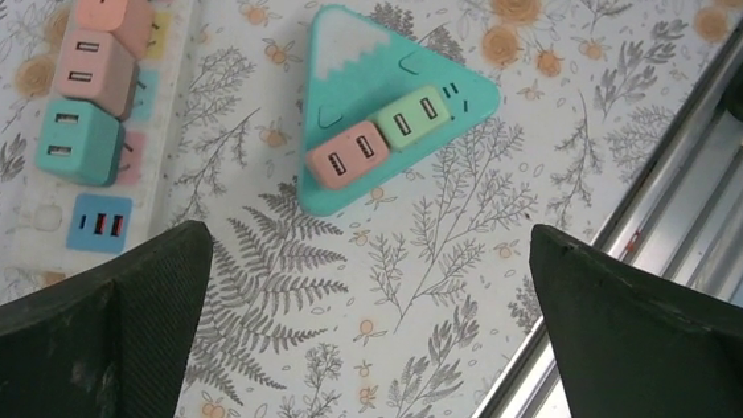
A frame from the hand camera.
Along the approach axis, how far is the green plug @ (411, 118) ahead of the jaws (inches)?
4.9 inches
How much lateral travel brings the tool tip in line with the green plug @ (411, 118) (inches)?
right 0.9 inches
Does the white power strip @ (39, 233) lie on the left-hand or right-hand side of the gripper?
left
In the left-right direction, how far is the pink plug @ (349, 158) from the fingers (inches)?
left 0.4 inches
